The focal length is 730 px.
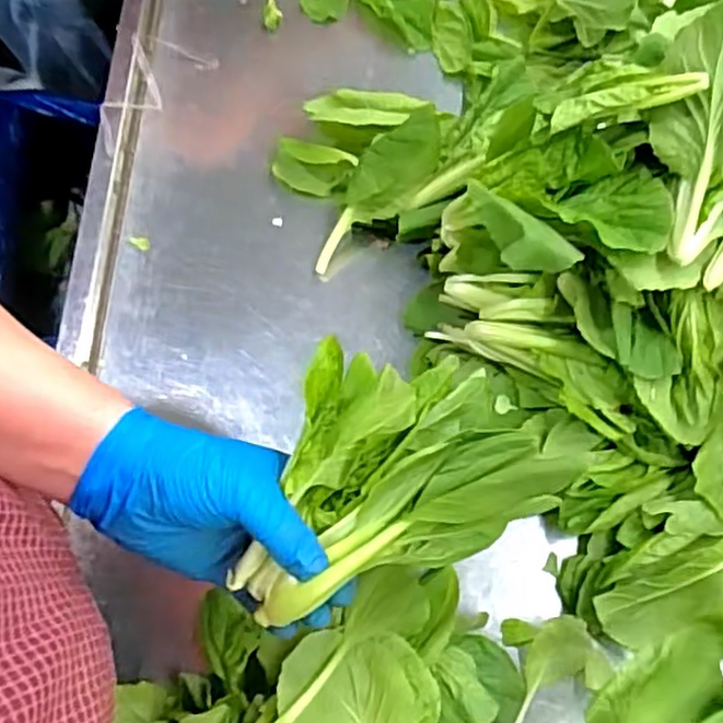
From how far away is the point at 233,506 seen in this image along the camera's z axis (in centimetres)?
36.0

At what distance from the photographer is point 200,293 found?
1.948 ft

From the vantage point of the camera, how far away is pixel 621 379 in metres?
0.460

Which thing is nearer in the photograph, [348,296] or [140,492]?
[140,492]

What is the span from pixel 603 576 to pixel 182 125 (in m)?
0.516

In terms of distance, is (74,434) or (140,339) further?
(140,339)

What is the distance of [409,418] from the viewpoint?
1.275 ft

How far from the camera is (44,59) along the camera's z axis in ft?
3.028

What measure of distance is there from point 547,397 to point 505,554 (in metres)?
0.114

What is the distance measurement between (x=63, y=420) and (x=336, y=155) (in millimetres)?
331

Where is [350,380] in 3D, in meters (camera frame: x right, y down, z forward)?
(-0.006, 0.011, 0.422)

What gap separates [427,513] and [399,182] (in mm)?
305

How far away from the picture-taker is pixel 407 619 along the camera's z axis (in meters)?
0.463

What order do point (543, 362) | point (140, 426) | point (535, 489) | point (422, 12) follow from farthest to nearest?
1. point (422, 12)
2. point (543, 362)
3. point (140, 426)
4. point (535, 489)

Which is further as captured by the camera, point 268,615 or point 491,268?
point 491,268

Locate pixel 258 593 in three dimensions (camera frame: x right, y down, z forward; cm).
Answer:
(-5.4, 12.4, 38.5)

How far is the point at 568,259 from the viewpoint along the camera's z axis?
39.6cm

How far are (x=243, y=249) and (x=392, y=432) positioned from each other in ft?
0.917

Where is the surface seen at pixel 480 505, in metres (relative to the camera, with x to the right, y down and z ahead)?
(0.057, 0.069, 0.338)

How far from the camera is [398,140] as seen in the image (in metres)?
0.545

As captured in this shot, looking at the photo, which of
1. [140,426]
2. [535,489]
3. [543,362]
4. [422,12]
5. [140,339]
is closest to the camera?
[535,489]

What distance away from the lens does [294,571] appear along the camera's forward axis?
35.4 cm

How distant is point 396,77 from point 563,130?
283 millimetres
